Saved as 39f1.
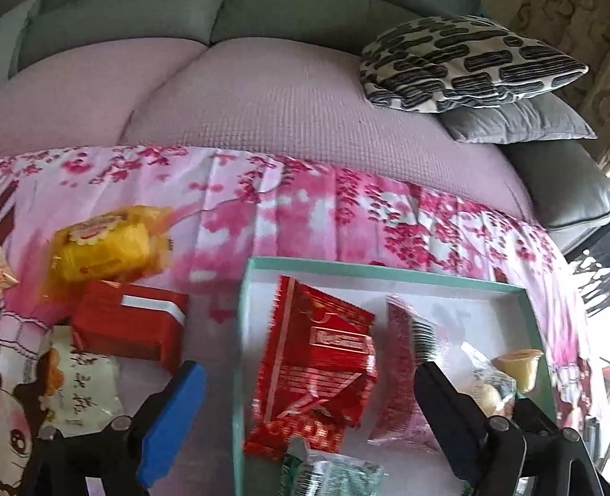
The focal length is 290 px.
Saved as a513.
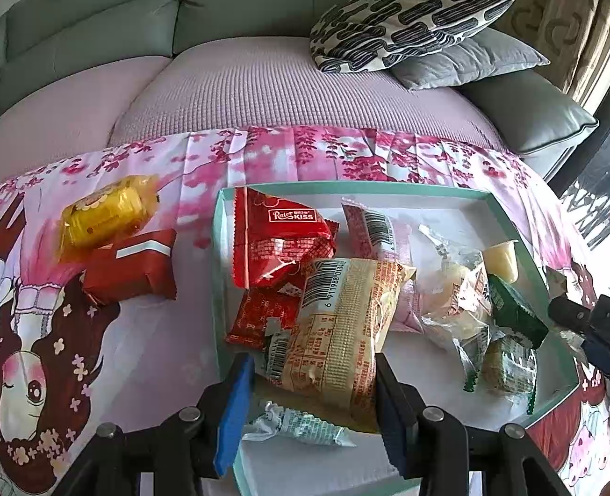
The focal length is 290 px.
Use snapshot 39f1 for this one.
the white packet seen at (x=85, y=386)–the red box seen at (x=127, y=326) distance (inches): 2.1
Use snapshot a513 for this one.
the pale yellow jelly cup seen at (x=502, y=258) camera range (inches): 8.5
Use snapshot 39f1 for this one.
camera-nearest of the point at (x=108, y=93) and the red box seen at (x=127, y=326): red box seen at (x=127, y=326)
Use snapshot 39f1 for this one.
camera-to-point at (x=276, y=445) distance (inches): 5.3
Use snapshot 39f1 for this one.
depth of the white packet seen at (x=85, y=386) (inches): 4.8
